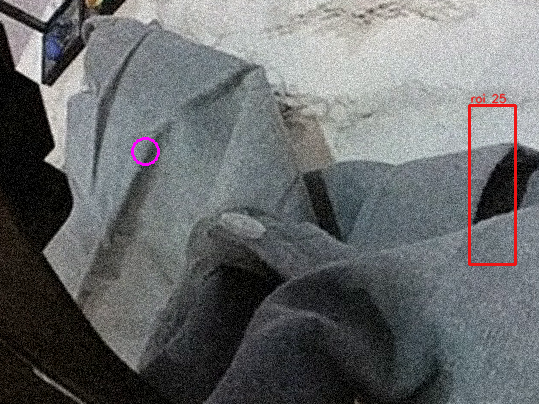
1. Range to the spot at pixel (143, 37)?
28.2 centimeters
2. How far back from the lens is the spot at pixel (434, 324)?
11.2 centimeters
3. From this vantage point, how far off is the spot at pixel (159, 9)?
41.9 centimeters
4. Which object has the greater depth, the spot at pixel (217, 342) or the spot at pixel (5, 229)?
the spot at pixel (217, 342)
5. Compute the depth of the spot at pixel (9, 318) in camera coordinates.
8.9 centimeters
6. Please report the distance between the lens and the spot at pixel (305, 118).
29.4 centimeters
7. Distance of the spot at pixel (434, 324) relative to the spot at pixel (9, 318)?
7.9 centimeters
